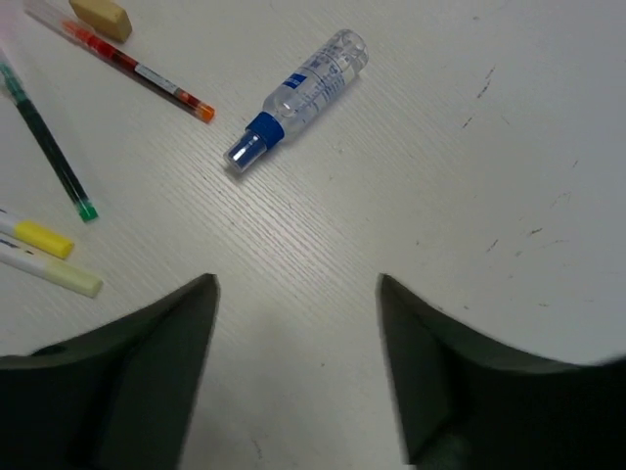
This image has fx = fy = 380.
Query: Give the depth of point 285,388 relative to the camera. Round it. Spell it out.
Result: Twenty-six centimetres
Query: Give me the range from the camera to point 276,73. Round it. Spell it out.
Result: Twenty-nine centimetres
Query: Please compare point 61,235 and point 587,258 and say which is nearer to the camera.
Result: Point 61,235
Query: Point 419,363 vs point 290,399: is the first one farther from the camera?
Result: No
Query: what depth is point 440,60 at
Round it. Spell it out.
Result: Thirty-two centimetres
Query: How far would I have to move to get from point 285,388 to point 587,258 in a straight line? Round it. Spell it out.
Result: Twenty-eight centimetres
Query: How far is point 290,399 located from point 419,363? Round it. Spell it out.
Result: Eighteen centimetres
